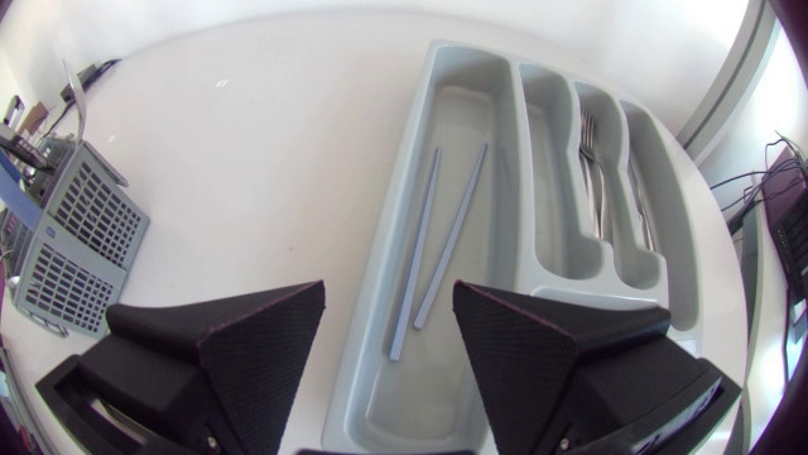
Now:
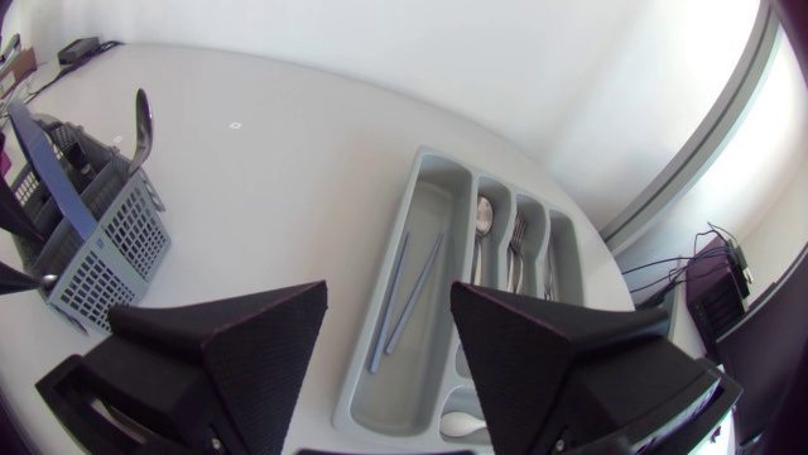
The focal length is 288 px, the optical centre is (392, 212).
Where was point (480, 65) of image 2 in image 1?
out of view
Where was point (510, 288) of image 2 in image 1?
[593, 208]
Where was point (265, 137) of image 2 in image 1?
[252, 85]
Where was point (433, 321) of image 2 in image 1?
[486, 270]
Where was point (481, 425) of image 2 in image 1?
hidden
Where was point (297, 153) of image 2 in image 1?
[287, 90]
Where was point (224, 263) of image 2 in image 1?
[200, 232]
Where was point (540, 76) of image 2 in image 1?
out of view
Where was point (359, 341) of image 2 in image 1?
[353, 317]
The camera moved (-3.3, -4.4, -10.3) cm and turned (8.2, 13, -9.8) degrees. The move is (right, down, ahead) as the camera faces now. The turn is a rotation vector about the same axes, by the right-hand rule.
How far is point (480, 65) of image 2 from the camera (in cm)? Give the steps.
Match in image 1: out of view, so can't triangulate
Estimated depth ≈ 53.1 cm
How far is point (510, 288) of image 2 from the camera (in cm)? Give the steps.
Match in image 1: (593, 208)
Lens distortion: too large to triangulate
Estimated depth ≈ 34.4 cm
